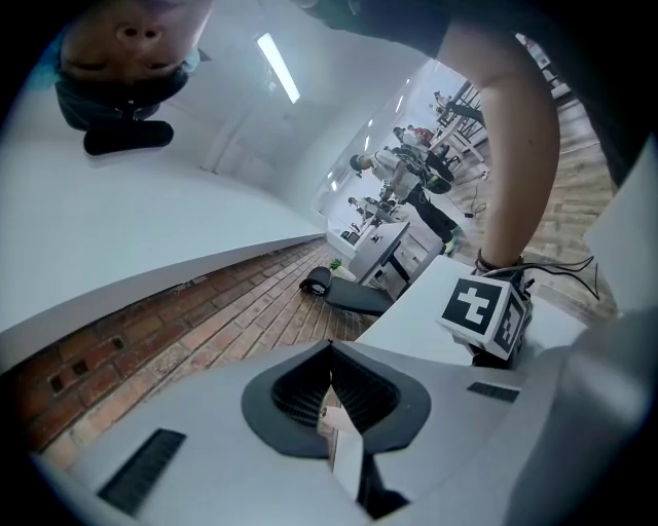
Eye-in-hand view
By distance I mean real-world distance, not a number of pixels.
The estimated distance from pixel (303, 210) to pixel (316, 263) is 1.92 m.
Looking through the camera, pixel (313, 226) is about 2.63 m away.
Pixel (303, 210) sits 3.09 m from the camera.
